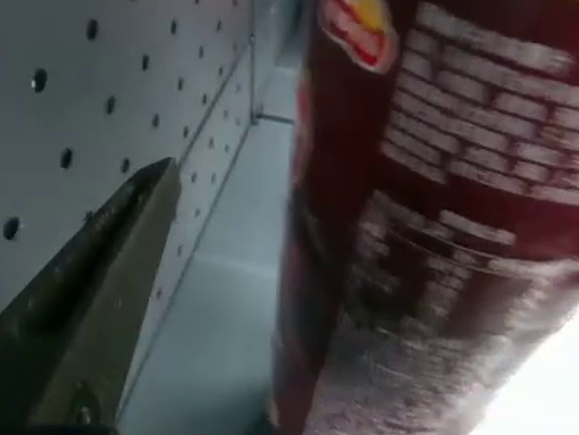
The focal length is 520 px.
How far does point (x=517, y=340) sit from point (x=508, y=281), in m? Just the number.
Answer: 0.015
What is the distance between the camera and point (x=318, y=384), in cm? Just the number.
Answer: 10.7
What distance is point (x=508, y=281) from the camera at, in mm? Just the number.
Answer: 68
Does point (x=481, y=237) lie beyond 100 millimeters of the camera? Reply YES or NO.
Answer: NO
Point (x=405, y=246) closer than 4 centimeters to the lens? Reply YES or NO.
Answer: NO
